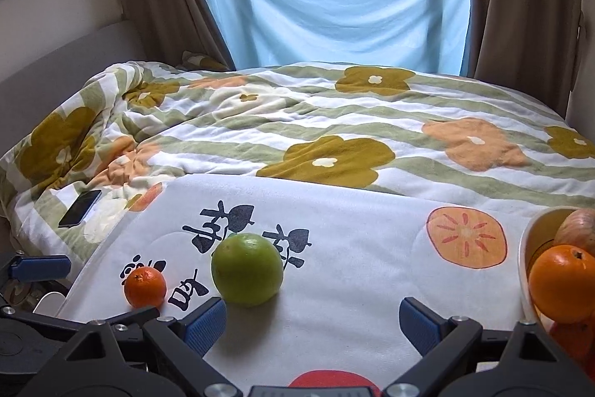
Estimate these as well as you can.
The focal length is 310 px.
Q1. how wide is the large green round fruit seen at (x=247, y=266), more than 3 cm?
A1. Yes.

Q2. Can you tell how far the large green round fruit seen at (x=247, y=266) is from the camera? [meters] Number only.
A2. 0.209

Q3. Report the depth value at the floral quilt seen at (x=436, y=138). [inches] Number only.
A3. 28.3

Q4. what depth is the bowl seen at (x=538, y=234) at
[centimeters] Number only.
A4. 22.3

